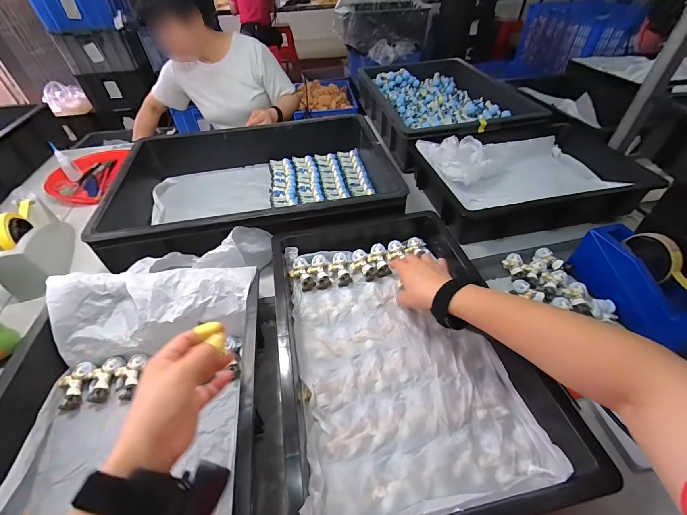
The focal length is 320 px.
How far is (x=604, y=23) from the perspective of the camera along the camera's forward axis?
1431 mm

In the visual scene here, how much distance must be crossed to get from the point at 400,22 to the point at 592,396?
6.538 feet

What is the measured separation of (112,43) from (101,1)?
190 mm

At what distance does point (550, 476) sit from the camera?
31.2cm

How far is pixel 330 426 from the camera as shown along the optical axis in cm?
38.7

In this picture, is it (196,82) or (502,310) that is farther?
(196,82)

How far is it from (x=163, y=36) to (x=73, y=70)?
146.0cm

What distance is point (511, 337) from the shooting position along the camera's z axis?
0.341 metres

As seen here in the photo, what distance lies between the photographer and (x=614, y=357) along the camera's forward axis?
26.4 cm

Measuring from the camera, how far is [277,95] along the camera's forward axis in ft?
3.728

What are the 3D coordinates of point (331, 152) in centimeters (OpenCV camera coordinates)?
(-3.3, -29.1, 87.2)

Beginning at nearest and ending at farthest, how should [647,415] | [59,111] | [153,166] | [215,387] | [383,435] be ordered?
[647,415]
[215,387]
[383,435]
[153,166]
[59,111]

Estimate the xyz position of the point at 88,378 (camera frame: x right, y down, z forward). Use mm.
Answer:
(-365, 173, 451)

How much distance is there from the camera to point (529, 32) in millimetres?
1810

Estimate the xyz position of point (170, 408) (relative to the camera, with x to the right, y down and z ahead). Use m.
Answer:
(-0.136, 0.119, 0.249)

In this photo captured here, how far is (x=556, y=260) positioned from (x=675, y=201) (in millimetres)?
170

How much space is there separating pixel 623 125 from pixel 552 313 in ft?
1.964

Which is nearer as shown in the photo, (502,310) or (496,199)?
(502,310)

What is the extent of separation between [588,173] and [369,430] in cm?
72.3

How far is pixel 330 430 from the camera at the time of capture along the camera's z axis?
38.4cm

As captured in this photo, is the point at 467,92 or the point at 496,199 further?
the point at 467,92

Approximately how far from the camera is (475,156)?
75.3cm

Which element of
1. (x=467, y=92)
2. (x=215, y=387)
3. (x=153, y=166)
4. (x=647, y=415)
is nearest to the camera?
(x=647, y=415)
